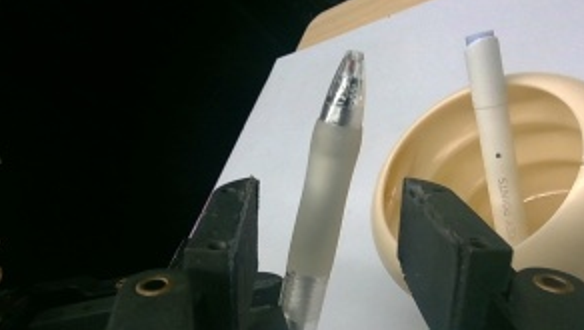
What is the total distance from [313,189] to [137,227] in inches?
49.35

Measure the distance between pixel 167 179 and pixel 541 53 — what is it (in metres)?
1.16

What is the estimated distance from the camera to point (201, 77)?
1.39 metres

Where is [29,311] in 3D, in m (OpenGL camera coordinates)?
(-0.089, -0.049, -0.142)

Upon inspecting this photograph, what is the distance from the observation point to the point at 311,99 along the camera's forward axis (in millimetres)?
481

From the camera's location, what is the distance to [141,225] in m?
1.26

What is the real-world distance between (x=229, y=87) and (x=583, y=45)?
125.0 centimetres

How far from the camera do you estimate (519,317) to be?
6.4 cm

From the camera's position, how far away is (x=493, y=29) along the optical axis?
0.34 metres

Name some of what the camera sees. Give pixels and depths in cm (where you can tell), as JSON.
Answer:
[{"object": "cream ringed cup", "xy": [567, 197]}, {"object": "white pen", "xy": [493, 149], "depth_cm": 17.1}]

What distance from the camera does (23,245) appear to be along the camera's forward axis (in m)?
1.07

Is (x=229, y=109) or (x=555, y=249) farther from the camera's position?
(x=229, y=109)

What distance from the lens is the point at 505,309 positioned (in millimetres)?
67

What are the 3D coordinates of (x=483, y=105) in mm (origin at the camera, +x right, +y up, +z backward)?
(73, 23, -168)

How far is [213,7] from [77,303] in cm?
139.7

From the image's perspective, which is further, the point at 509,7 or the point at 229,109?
the point at 229,109

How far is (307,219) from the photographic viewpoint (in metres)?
0.10

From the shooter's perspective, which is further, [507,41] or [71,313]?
[507,41]
